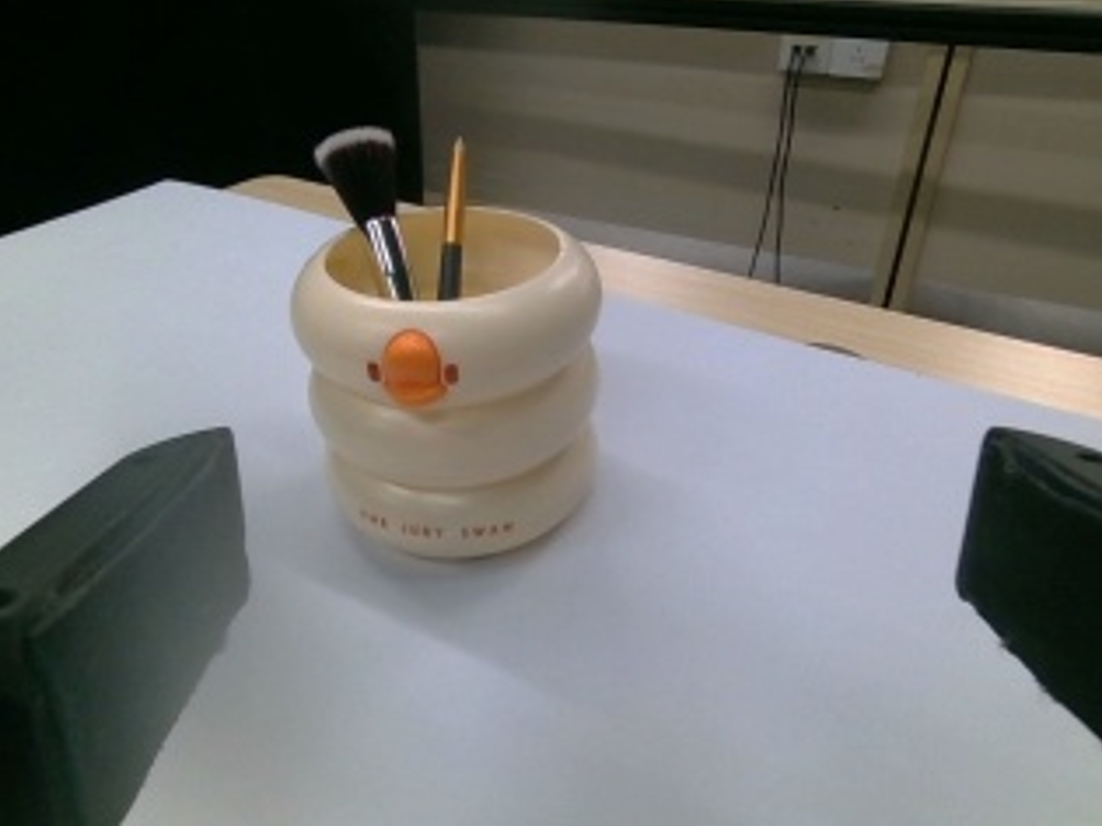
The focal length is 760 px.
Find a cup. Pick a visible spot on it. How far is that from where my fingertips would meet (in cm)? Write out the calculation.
Where the fingertips would meet: pixel (594, 448), depth: about 11.2 cm
Cup: pixel (449, 379), depth: about 21.7 cm
Ahead = object depth - fingertip depth = 21.7 - 11.2 = 10.5 cm
Right of the fingertips: about -3.3 cm
Down from the fingertips: about -1.3 cm
Total distance = sqrt(ahead^2 + right^2 + down^2) = sqrt(10.5^2 + (-3.3)^2 + (-1.3)^2) = 11.1 cm
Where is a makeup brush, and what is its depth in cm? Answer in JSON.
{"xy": [358, 152], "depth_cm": 25.6}
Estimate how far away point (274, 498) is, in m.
0.30
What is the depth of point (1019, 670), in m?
0.23
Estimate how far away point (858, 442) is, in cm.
32.0
